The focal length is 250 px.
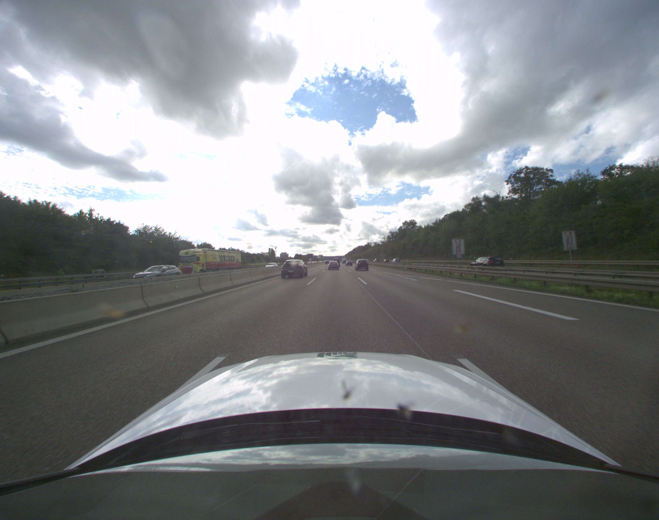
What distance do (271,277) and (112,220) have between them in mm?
57671

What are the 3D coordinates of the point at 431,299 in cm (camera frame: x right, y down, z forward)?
(364, 151, 917)

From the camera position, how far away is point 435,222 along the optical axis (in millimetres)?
79340

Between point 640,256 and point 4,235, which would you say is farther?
point 4,235

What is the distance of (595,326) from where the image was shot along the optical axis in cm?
529

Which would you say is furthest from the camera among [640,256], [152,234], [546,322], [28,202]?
[152,234]

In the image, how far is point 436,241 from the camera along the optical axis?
70.5 meters

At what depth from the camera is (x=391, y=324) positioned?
18.7 feet

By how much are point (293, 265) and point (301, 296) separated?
10.2 m

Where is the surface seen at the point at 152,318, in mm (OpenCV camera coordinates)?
(-5011, 1620, 6811)

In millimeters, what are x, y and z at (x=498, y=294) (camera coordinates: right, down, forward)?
(6864, 1478, 10308)

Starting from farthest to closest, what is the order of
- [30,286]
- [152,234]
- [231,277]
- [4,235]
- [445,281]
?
[152,234] > [4,235] > [445,281] > [231,277] > [30,286]

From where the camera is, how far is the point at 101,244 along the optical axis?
55469 mm

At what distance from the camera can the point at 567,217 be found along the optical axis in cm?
2805

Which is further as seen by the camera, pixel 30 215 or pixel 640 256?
pixel 30 215

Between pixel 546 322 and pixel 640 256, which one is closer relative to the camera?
pixel 546 322

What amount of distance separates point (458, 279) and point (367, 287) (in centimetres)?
838

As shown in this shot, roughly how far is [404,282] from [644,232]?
2458 centimetres

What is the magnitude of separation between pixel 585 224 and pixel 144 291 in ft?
128

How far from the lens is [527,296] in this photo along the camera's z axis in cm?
958

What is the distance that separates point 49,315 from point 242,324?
4353mm

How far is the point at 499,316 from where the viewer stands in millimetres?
6315

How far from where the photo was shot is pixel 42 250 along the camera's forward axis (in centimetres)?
4228
